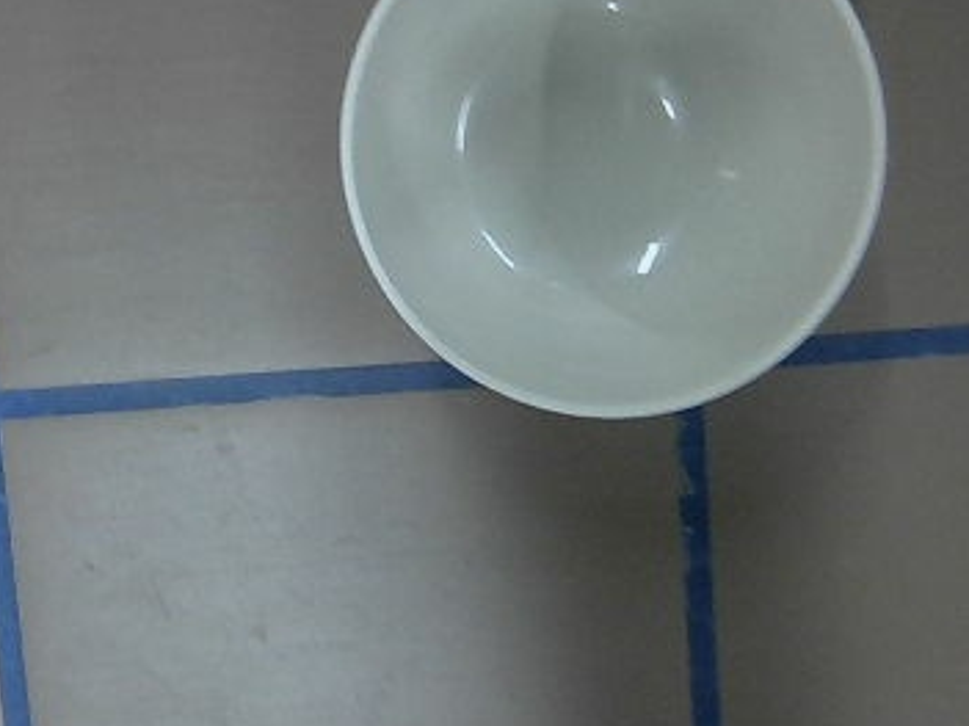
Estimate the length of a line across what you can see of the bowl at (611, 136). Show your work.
Real size ≈ 15.1 cm
Edges: (340, 140), (884, 140)
Apparent size = 884 - 340 = 544 px
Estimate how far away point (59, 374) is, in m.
0.437
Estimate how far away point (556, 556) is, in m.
0.442
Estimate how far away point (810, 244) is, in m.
0.375
